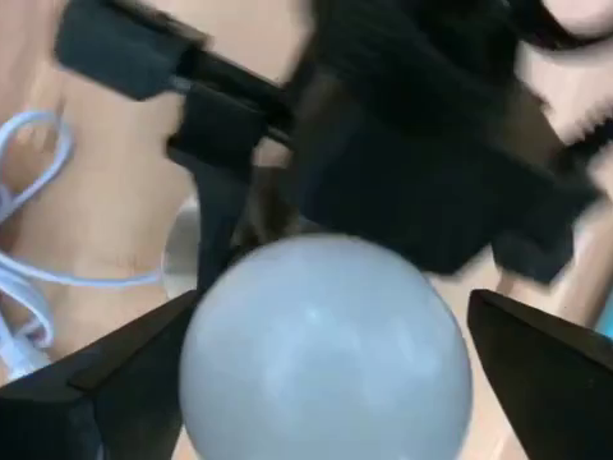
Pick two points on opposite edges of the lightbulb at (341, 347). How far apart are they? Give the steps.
True size ~ 5.5 cm
Edges: (183, 347), (465, 347)
Size in the image = 465 - 183 = 282 px
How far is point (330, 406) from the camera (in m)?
0.071
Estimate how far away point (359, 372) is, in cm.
7.1
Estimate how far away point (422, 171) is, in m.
0.073
